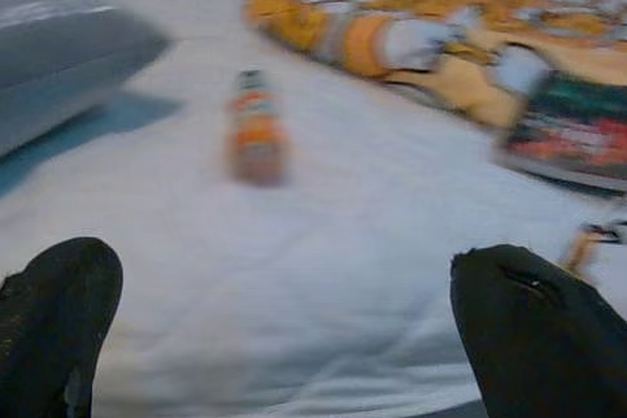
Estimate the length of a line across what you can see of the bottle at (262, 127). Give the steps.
Physical span ~ 4.9 cm
Opposite edges: (231, 127), (281, 127)
Span in the image = 281 - 231 = 50 px
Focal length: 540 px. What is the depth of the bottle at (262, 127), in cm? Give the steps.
Distance = focal length * physical span / span in the image = 540 * 4.9 / 50 = 52.9 cm
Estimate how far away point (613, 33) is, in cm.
81.1
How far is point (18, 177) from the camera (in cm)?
51.2
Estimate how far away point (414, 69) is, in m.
0.636
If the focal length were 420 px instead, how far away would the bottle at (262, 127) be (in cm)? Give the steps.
Distance = focal length * physical span / span in the image = 420 * 4.9 / 50 = 41.2 cm
